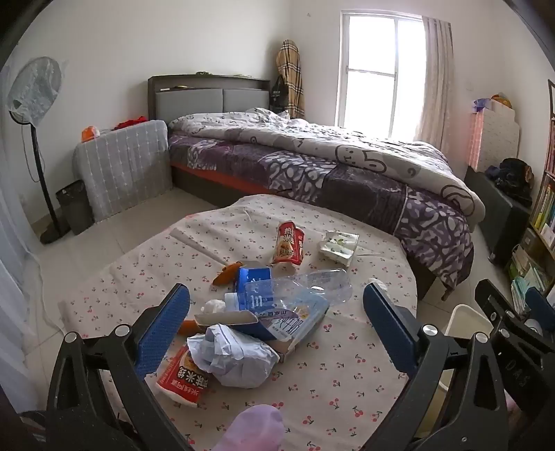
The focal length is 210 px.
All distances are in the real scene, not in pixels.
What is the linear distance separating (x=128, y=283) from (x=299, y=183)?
58.4cm

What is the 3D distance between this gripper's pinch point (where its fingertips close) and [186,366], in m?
0.166

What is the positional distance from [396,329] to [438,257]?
0.544m

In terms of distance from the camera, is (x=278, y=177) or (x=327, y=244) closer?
(x=327, y=244)

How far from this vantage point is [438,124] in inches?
64.65

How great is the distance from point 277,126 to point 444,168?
1286mm

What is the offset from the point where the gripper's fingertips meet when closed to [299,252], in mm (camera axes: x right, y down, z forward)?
(42, 14, 284)

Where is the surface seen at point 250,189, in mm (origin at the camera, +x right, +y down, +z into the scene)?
(-109, -152, 860)

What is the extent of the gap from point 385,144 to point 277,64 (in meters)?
1.970

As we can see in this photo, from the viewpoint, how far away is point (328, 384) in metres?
0.226

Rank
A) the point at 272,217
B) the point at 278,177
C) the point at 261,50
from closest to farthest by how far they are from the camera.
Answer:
the point at 272,217
the point at 278,177
the point at 261,50

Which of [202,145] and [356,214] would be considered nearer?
[356,214]

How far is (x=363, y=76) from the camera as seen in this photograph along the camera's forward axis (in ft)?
6.751

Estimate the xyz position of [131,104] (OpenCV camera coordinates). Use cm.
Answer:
(-121.7, -102.6, 125.2)

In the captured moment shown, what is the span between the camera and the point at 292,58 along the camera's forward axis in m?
2.149

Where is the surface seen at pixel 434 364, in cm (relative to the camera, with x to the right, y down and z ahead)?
(5.2, 4.5, 4.5)

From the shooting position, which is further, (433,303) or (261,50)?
(261,50)

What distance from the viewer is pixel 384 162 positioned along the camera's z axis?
0.648 m

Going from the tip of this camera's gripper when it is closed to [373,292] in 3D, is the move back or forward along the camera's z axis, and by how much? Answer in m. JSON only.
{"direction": "back", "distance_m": 0.034}

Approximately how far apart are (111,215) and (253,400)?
1.443 metres

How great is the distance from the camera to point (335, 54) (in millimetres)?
2041

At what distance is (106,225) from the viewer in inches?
39.78

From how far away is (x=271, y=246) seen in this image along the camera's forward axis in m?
0.479

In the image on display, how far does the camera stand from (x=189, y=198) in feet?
4.329

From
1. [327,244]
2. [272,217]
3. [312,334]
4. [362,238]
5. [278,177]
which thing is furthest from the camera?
[278,177]

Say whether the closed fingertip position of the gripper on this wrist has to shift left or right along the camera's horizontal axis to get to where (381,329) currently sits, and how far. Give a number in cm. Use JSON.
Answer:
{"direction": "right", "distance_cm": 5.0}

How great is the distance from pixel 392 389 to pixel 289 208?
533mm
